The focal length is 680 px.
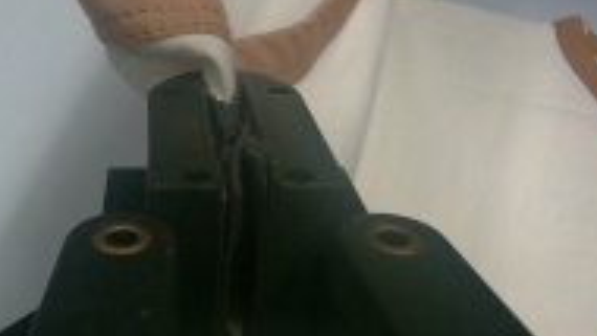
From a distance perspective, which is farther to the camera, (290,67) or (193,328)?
(290,67)

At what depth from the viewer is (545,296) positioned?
0.299 metres

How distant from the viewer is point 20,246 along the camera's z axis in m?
0.291

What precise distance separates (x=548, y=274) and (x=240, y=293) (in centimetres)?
24.2

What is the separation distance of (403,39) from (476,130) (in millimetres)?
59

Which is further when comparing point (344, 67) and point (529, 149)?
point (529, 149)

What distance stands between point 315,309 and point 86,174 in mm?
248

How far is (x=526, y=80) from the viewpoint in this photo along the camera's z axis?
0.349 meters

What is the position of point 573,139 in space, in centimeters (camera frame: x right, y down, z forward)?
(11.9, -1.4, 33.5)

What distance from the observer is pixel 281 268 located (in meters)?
0.083

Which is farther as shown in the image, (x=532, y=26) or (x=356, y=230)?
(x=532, y=26)

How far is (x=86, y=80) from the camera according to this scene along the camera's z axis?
0.333 metres

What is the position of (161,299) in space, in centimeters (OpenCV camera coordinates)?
(-1.3, 1.3, 6.5)

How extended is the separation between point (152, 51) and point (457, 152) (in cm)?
24.0

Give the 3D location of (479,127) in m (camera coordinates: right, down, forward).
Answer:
(0.080, -0.020, 0.335)

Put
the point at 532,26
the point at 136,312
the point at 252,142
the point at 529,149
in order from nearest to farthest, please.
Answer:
1. the point at 136,312
2. the point at 252,142
3. the point at 529,149
4. the point at 532,26

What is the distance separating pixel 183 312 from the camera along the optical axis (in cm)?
8.3

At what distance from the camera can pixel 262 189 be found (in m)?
0.083

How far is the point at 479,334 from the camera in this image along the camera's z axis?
0.065m

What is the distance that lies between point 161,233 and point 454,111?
0.279 meters

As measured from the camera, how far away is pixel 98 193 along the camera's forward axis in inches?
12.01

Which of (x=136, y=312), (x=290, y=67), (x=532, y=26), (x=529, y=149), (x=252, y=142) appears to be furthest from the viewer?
(x=532, y=26)

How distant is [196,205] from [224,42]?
39mm
